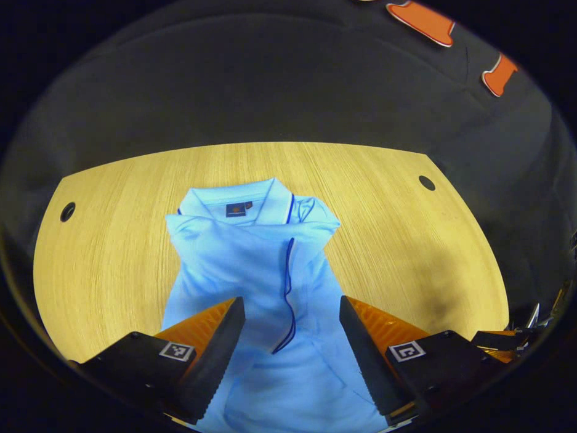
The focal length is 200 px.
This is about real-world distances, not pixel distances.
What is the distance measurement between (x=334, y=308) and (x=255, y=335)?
102 mm

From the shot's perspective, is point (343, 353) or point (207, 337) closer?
point (207, 337)

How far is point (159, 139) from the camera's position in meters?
0.308

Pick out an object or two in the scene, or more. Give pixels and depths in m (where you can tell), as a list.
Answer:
- light blue polo shirt [262,258]: 0.235 m
- wooden table [108,240]

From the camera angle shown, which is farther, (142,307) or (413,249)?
(413,249)

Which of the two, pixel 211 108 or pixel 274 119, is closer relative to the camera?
pixel 211 108

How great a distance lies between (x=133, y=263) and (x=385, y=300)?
0.363 m

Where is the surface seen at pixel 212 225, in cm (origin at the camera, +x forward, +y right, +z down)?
(23.6, -9.7, 1.3)

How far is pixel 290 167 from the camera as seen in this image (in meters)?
0.362

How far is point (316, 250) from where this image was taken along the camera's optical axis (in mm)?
257

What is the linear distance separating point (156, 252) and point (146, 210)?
90 mm

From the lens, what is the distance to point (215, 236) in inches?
9.10

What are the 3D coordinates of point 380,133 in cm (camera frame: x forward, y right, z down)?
(39.0, 21.4, -22.2)

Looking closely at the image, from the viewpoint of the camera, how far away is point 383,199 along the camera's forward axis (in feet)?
1.115

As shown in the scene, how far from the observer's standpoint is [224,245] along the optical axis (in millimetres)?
231

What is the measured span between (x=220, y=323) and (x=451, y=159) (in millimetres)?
733

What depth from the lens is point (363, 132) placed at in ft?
1.257

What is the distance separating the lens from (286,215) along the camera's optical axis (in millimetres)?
287
